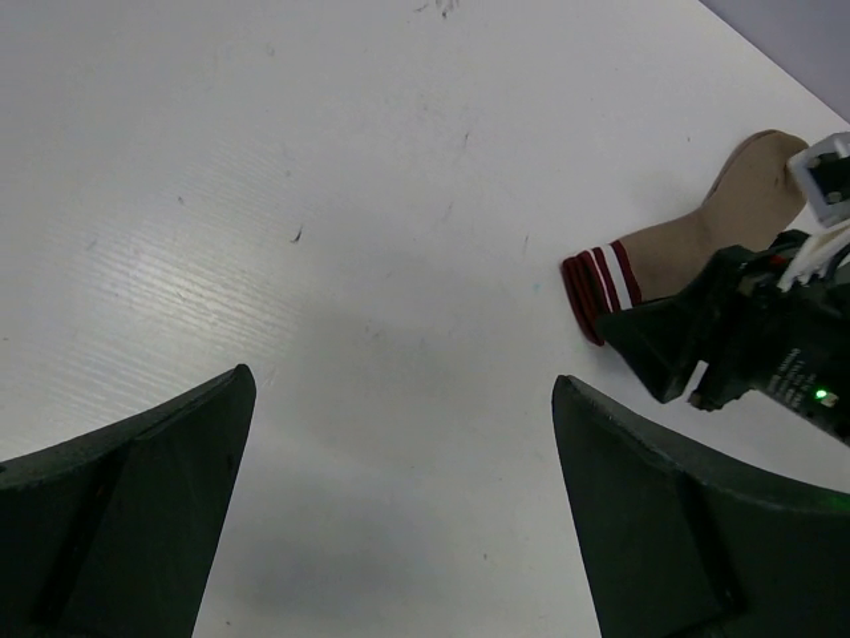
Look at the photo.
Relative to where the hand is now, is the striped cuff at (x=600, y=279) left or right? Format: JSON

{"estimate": "right"}

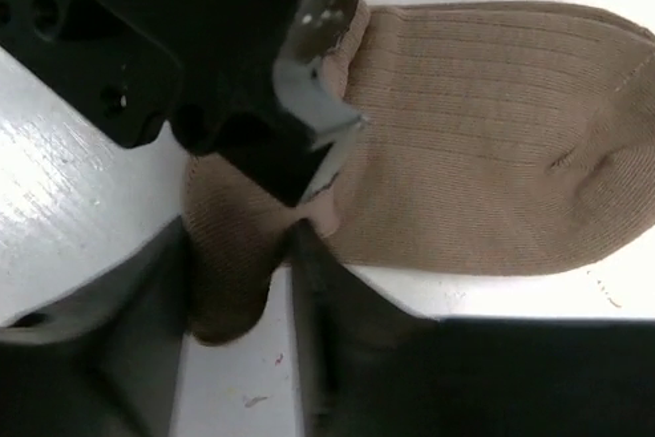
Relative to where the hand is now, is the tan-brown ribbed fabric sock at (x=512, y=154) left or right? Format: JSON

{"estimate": "right"}

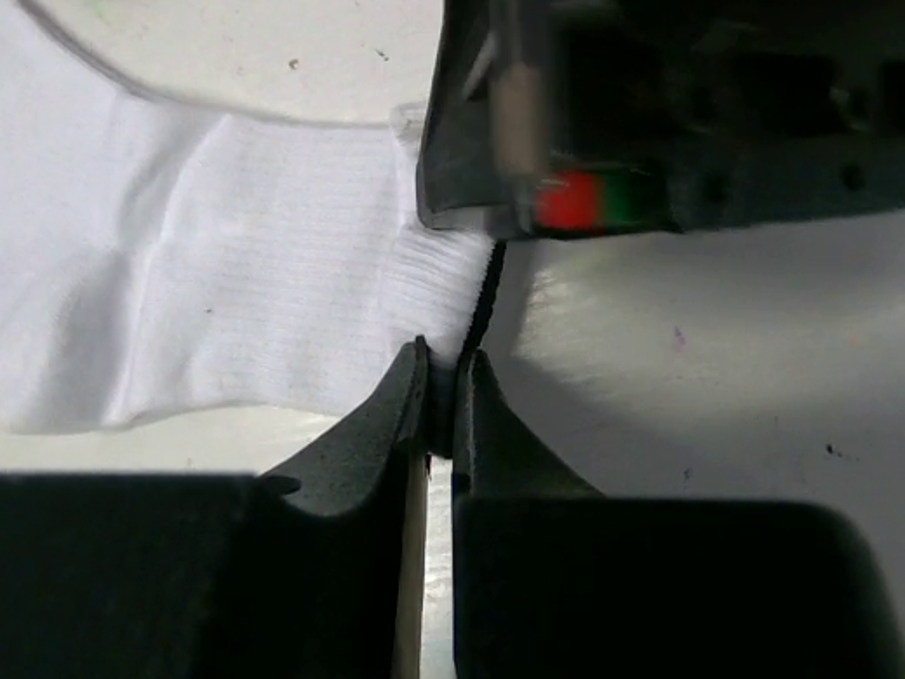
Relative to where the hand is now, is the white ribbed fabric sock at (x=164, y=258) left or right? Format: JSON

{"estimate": "left"}

